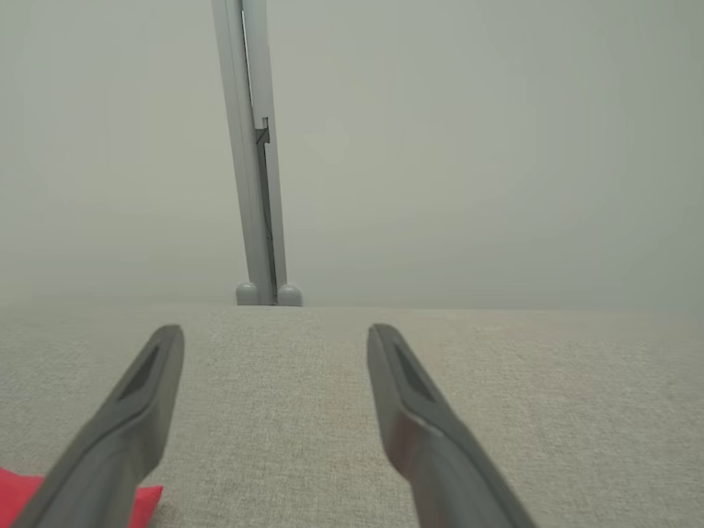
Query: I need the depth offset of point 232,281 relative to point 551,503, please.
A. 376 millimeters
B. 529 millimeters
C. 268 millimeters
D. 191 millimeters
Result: B
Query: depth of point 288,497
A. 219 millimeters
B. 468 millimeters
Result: A
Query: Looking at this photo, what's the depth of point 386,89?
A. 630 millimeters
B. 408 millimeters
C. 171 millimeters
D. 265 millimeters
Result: A
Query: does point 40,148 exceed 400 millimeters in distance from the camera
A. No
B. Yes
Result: B
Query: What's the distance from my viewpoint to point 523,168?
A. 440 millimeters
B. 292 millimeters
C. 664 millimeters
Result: C
